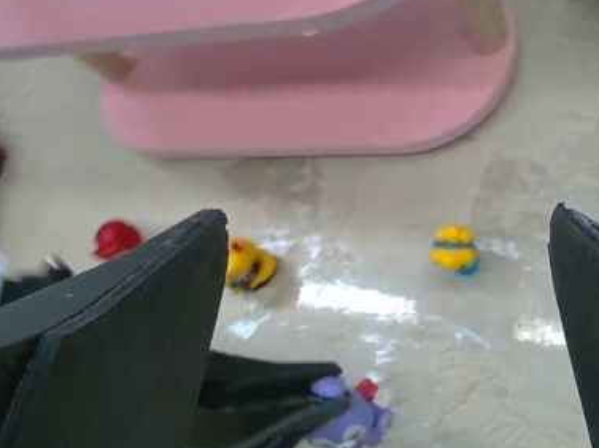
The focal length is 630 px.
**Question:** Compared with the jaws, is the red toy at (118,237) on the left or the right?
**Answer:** Pretty sure it's left.

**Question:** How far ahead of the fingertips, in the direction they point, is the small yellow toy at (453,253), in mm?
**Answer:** 124 millimetres from the fingertips.

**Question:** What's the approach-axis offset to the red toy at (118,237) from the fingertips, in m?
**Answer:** About 0.178 metres, forward only.

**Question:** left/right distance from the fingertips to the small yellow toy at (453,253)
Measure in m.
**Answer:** 0.042 metres to the right, approximately.

